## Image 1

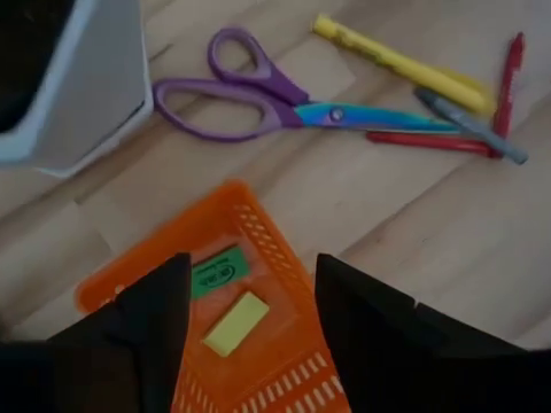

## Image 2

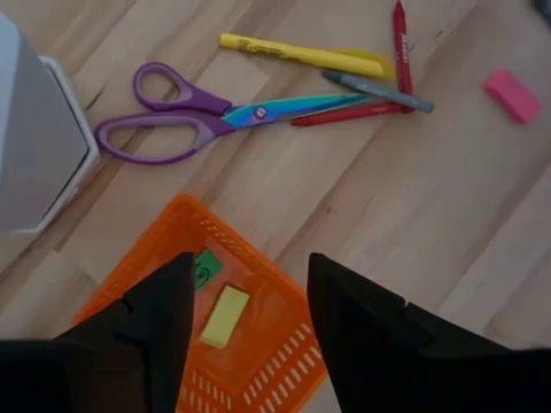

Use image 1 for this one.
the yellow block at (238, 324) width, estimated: 0.9 inches
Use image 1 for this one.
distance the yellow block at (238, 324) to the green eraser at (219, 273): 1.5 inches
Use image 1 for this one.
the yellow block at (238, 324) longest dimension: 1.9 inches
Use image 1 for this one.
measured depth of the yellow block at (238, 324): 10.1 inches
